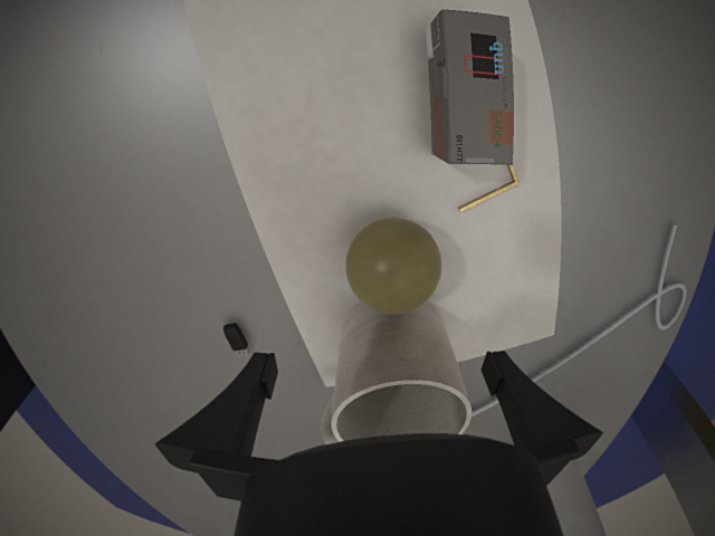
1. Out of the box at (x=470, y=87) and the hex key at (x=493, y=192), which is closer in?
Between the box at (x=470, y=87) and the hex key at (x=493, y=192), the one that comes first in depth is the box.
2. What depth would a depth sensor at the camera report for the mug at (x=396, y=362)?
Seen from the camera, the mug at (x=396, y=362) lies at a depth of 16.2 centimetres.
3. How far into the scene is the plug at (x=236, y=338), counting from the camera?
From the viewpoint of this photo, the plug at (x=236, y=338) is 24.1 centimetres away.
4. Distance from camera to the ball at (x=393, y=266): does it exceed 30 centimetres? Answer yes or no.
no
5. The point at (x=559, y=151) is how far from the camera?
In camera coordinates, the point at (x=559, y=151) has a depth of 17.7 centimetres.
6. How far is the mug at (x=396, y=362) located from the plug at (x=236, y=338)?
The 3D distance between the mug at (x=396, y=362) and the plug at (x=236, y=338) comes to 14.3 centimetres.
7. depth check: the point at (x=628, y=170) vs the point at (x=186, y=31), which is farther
In terms of distance to the camera, between the point at (x=628, y=170) and the point at (x=186, y=31) the larger belongs to the point at (x=628, y=170).
